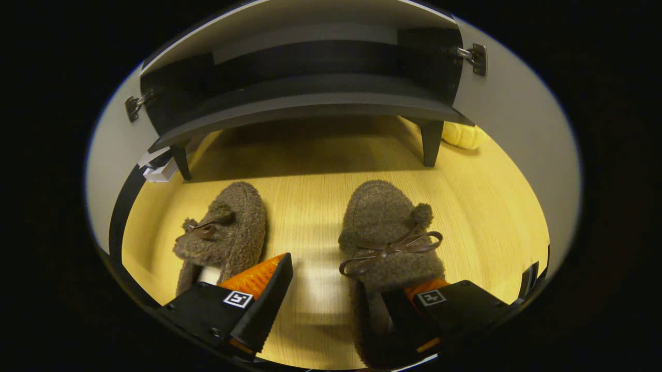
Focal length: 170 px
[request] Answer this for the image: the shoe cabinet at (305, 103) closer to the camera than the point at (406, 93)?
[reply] Yep
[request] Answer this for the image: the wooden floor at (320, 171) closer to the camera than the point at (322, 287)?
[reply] Nope
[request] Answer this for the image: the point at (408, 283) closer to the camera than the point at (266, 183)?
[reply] Yep
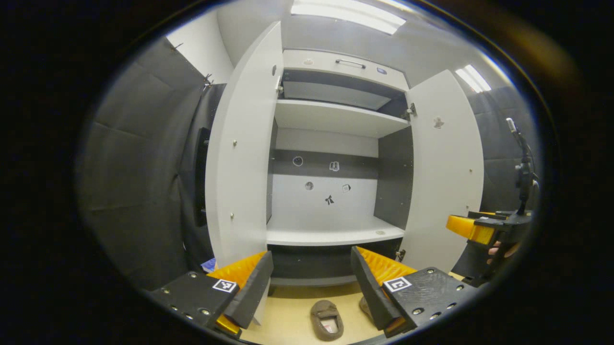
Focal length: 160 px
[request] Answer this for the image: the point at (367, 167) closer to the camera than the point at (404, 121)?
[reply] Nope
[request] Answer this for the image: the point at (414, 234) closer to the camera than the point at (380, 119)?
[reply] Yep
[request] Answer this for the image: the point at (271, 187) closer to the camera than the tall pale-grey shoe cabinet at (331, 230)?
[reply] Nope
